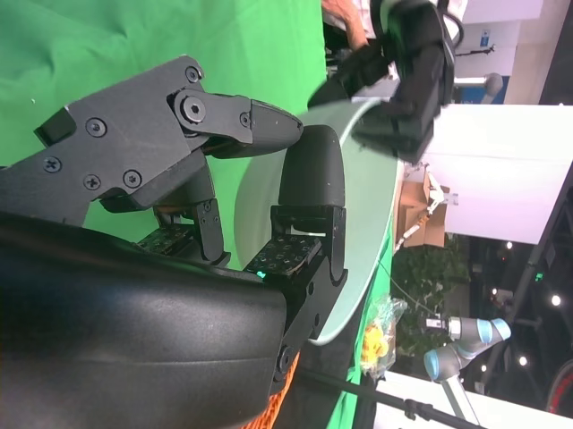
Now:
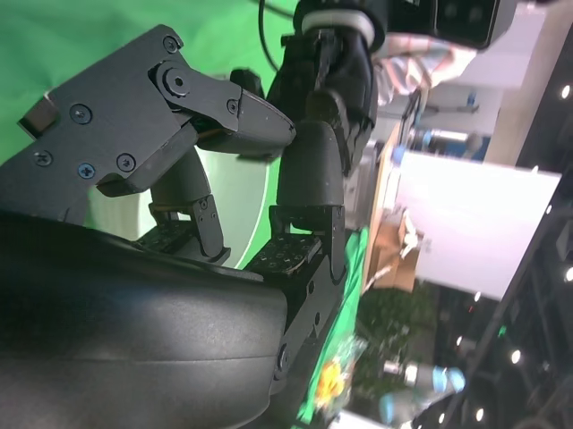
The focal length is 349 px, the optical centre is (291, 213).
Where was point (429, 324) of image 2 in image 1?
[462, 279]
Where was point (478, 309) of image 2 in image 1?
[511, 258]
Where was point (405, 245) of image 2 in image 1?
[431, 200]
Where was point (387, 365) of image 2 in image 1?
[429, 321]
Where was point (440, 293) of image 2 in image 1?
[469, 247]
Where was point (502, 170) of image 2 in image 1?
[527, 109]
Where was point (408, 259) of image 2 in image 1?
[436, 214]
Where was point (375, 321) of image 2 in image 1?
[408, 281]
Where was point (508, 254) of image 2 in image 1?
[540, 197]
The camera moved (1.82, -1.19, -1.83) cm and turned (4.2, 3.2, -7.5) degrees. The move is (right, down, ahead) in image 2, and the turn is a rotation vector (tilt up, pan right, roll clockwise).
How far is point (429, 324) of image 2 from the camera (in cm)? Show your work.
Same point in image 1: (462, 279)
Lens distortion: small
Without the rotation = (462, 279) rotated by (-4.2, -3.2, 7.5) degrees = (430, 324)
Parallax in x = 430 - 429 = 1 px, too small to triangulate
Depth ≈ 519.8 cm
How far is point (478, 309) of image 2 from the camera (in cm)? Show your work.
Same point in image 1: (511, 258)
Lens distortion: small
Without the rotation = (511, 258) rotated by (-4.2, -3.2, 7.5) degrees = (479, 309)
Parallax in x = 479 - 478 = 1 px, too small to triangulate
Depth ≈ 547.7 cm
